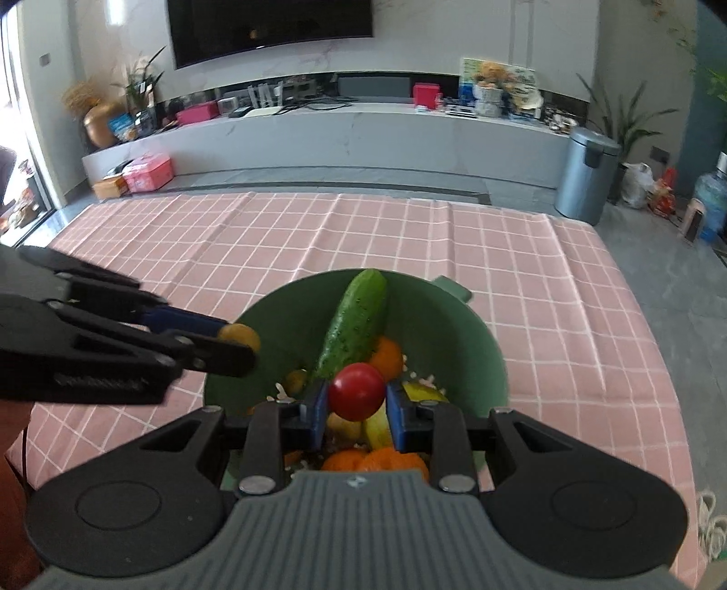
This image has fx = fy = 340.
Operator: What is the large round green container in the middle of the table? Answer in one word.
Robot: Bowl
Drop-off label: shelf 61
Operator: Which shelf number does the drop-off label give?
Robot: The drop-off label gives shelf 61.
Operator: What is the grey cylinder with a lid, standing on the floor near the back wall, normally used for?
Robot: Holding rubbish
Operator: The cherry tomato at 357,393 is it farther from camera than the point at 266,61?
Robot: No
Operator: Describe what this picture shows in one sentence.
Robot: A black gripper holds a small round red item above a green bowl of fruit and vegetables on a table with a pink checked covering, with a counter and a screen in the background.
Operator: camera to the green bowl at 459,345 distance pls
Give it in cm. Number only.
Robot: 25.1
